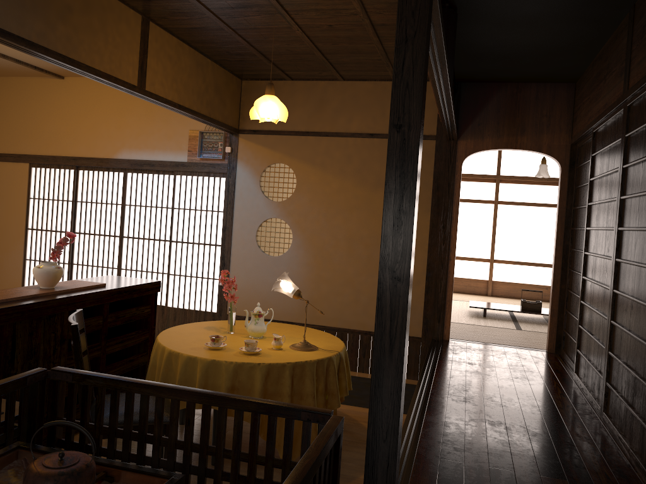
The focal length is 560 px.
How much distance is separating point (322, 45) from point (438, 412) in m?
3.08

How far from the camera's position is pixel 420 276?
5673 mm

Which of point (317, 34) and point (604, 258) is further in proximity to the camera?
point (317, 34)

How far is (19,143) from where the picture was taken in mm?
6914

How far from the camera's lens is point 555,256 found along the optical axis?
535 cm

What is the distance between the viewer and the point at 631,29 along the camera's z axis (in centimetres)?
345

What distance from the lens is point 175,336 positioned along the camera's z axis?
3869 mm

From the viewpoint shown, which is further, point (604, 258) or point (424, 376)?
point (424, 376)

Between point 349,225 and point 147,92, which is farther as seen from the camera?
point 349,225

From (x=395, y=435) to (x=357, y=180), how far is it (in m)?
4.16

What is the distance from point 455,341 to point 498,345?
42 centimetres

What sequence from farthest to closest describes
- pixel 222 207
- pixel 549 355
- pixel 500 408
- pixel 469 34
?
1. pixel 222 207
2. pixel 549 355
3. pixel 469 34
4. pixel 500 408

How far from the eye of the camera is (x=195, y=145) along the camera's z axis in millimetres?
6302

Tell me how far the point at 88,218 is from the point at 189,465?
307 inches

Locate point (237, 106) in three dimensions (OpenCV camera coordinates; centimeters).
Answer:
(-93, -131, 611)

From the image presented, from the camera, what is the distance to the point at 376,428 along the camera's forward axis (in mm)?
1857

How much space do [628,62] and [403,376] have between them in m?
2.74

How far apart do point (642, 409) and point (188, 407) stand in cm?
225

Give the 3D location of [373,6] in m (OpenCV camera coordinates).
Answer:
(0.35, -1.50, 3.81)

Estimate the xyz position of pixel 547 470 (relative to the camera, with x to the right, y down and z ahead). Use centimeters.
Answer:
(108, 118, 270)

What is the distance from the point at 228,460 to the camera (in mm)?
3550

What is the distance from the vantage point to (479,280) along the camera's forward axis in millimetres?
9596

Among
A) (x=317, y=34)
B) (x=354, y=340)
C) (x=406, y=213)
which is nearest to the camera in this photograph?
(x=406, y=213)
